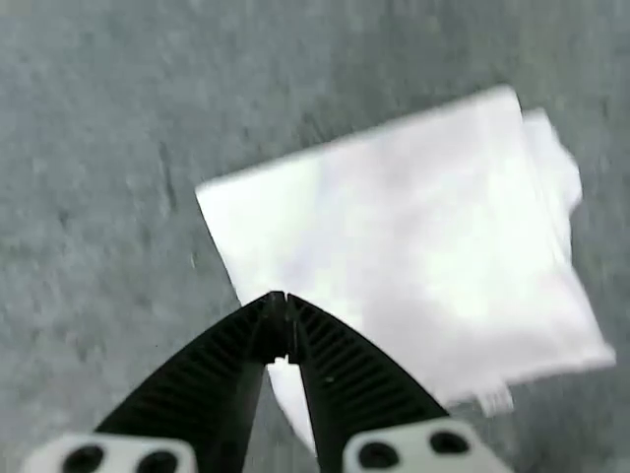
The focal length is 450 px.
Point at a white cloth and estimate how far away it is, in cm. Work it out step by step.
Position in the image: (420, 227)
Endpoints: (370, 130), (457, 401)
Span in pixels = sqrt((457 - 370)**2 + (401 - 130)**2) = 285 px
Physical span ~ 15.3 cm
Depth = focal length * physical span / span in pixels = 450 * 15.3 / 285 = 24.2 cm
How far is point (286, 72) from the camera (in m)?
0.223
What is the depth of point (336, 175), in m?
0.228
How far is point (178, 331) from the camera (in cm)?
23.1
